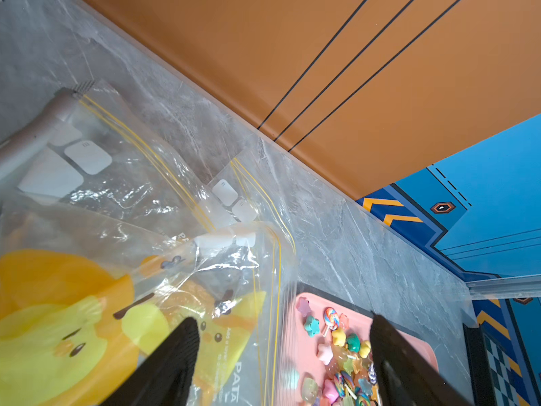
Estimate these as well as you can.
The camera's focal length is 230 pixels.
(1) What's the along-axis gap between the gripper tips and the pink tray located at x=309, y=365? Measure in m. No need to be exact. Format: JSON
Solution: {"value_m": 0.11}
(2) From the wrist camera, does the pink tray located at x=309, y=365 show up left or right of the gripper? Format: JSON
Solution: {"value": "right"}
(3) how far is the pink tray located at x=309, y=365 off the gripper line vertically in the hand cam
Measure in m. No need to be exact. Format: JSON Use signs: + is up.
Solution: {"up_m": -0.22}
